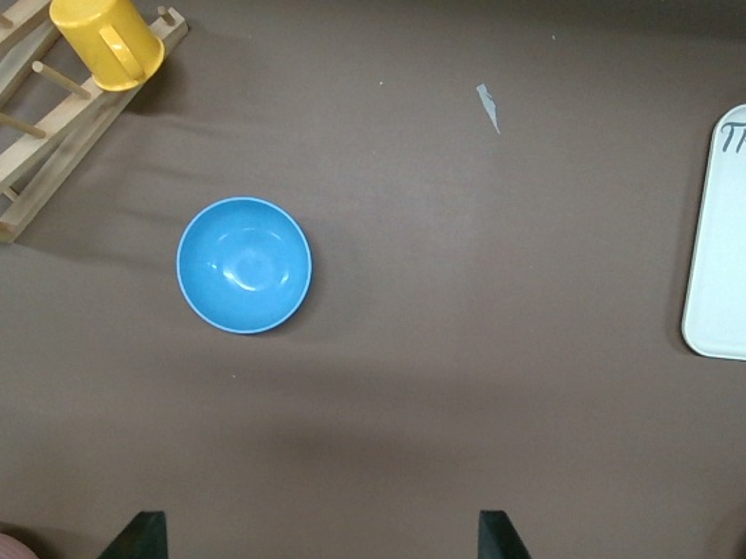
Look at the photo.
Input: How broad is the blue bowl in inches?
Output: 5.3
